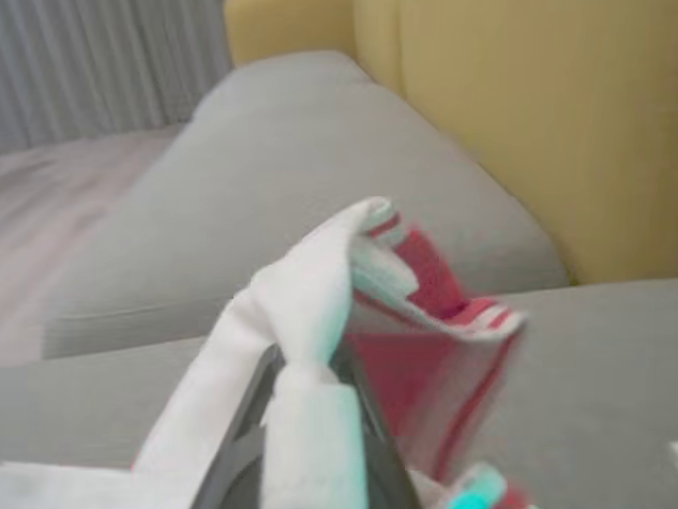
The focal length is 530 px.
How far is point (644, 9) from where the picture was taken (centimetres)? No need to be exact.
Estimated at 47 centimeters.

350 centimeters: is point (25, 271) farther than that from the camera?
No.

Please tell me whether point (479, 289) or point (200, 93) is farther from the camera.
Point (200, 93) is the farther one.

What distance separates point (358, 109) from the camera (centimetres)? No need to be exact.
The depth is 110 centimeters.

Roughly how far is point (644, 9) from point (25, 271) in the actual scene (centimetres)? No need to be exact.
The distance is about 162 centimeters.

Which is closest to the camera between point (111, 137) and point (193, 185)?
Looks like point (193, 185).

